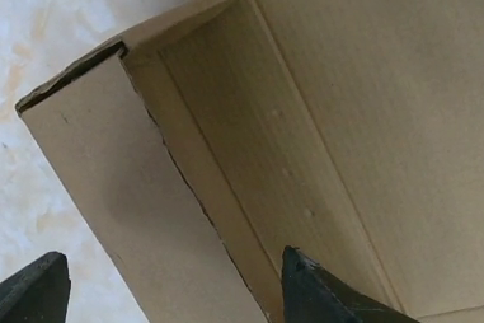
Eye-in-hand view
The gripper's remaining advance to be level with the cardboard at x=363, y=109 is eight centimetres.
